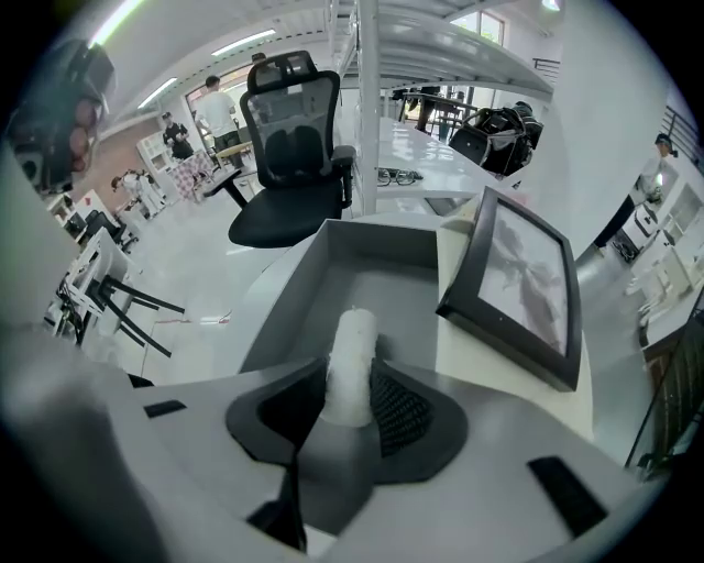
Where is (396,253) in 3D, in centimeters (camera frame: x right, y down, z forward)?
(4.9, -2.7, 17.9)

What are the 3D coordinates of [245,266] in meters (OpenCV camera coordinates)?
(-0.783, -0.080, 1.094)

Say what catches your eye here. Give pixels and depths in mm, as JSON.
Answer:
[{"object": "grey box", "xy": [288, 289], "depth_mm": 137}]

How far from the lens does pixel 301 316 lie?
0.16 metres

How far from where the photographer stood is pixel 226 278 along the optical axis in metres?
1.04

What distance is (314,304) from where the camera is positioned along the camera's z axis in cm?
17.5

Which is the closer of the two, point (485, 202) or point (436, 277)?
point (485, 202)

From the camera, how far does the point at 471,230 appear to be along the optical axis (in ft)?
0.37

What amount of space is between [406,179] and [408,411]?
21.44 inches

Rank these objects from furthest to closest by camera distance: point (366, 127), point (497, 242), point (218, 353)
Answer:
point (366, 127) > point (218, 353) > point (497, 242)

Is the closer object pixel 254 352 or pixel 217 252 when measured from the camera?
pixel 254 352

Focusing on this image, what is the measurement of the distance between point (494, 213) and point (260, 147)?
1.04m

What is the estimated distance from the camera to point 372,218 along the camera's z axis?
26.6cm

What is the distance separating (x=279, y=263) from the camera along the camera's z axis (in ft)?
0.72

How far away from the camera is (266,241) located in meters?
0.59

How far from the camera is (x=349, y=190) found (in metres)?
0.71

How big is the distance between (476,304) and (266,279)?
21.7cm

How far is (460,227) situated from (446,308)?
0.289 ft
